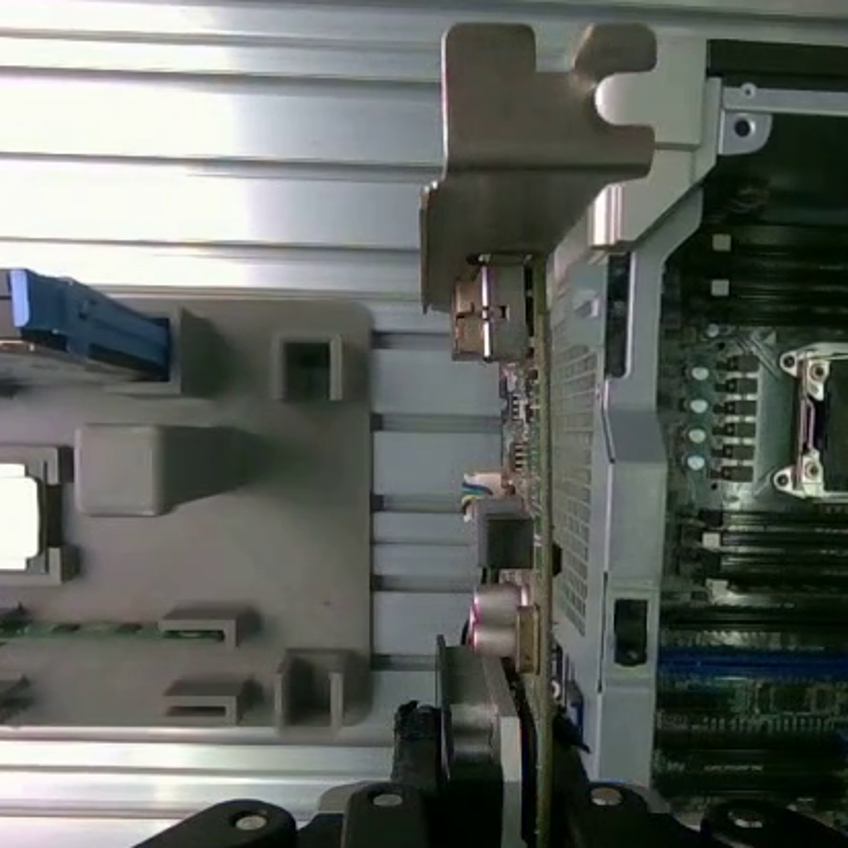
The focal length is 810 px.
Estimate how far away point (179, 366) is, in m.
0.348
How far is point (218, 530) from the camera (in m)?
0.392
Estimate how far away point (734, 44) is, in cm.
22.2
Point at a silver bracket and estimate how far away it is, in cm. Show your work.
Position in the image: (534, 152)
Opposite edges: (444, 167), (649, 167)
Span in the image = 649 − 444 = 205 px
Physical span ≈ 2.6 cm
Distance from the camera = focal length × physical span ÷ span in the image = 810 × 2.6 ÷ 205 = 10.3 cm
